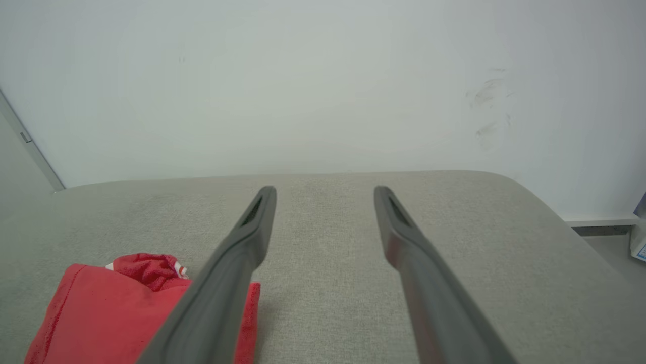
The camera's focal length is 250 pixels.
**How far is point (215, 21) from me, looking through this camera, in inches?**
22.7

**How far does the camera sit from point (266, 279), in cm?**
29.5

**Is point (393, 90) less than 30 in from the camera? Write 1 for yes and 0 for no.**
1

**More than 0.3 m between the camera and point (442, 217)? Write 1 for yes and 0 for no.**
1

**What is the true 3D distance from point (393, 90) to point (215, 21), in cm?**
45.8

